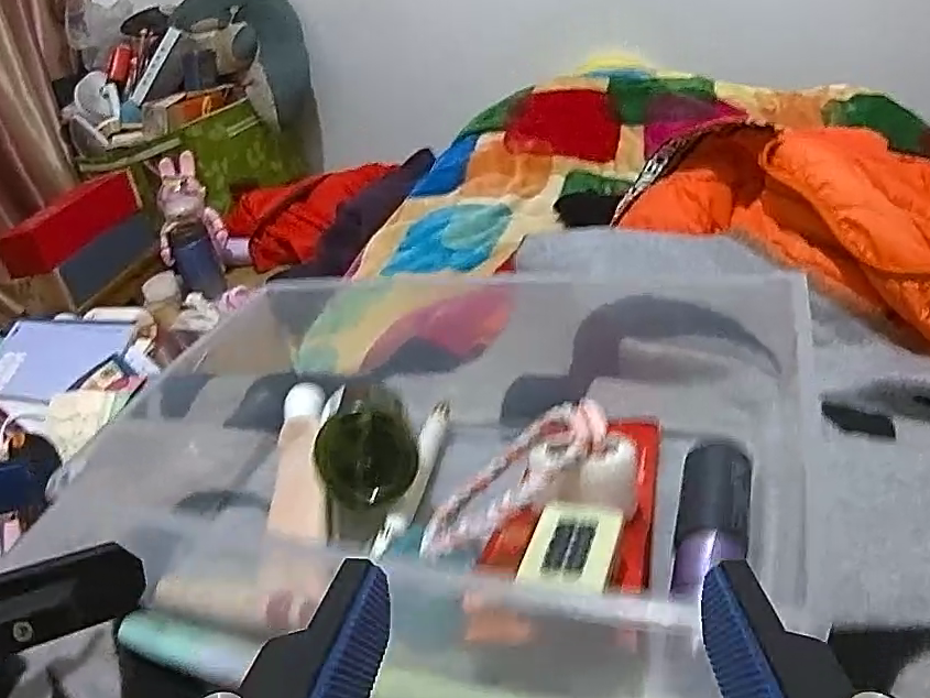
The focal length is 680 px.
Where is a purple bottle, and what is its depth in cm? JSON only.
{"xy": [714, 475], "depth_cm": 23.3}
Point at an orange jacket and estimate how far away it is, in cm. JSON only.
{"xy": [910, 236], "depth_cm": 43.9}
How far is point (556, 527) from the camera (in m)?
0.198
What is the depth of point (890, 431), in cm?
30.1
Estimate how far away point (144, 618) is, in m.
0.222
